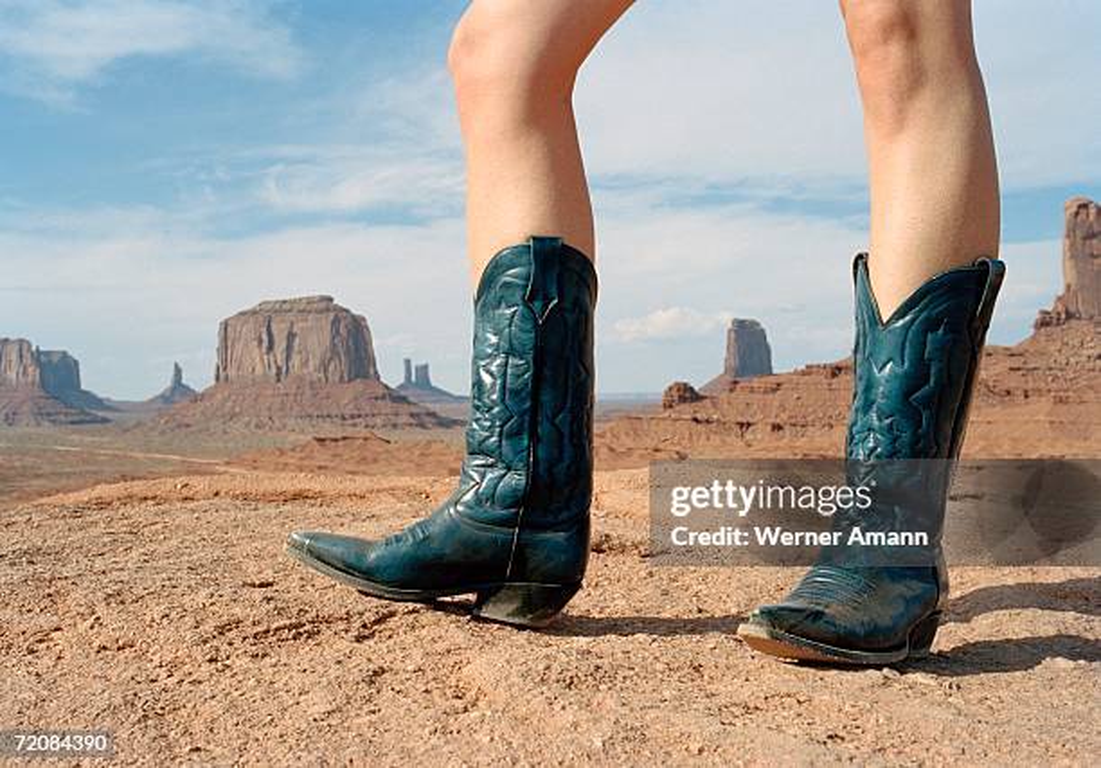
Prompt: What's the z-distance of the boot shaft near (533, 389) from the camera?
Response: Maybe 4.3ft.

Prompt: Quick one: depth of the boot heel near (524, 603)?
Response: Depth: 4.3ft.

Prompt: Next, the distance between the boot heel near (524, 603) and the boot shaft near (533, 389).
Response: Approximately 0.6ft.

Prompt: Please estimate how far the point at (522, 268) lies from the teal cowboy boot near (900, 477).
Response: Roughly 1.2ft.

